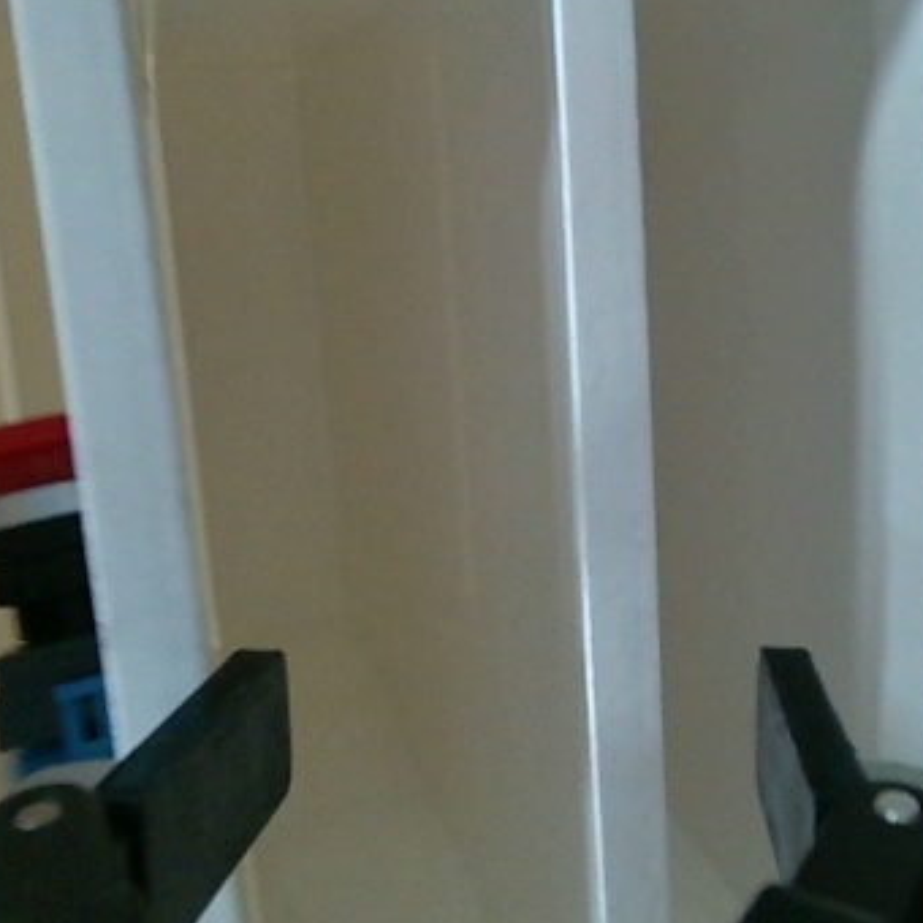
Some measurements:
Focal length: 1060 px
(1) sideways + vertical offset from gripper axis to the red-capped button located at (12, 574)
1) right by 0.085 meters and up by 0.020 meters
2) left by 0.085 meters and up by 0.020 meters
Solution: 2)
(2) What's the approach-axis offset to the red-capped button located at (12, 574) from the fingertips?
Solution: 0.012 meters
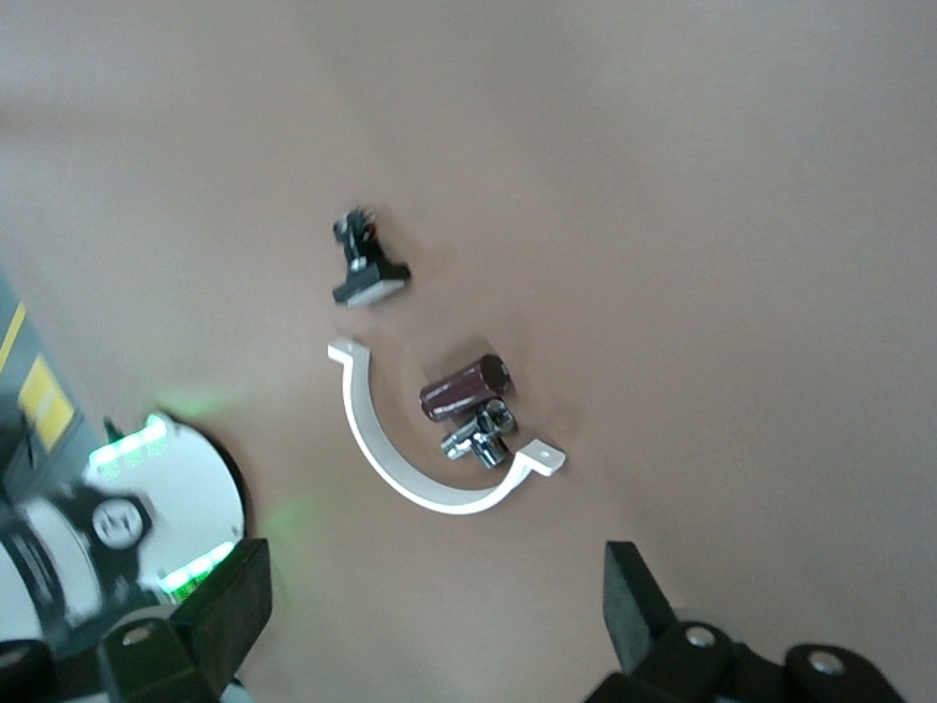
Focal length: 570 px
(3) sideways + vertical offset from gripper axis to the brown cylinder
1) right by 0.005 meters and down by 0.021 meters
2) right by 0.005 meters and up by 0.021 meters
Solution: 2)
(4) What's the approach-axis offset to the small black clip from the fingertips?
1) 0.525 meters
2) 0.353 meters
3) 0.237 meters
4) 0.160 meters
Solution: 3)
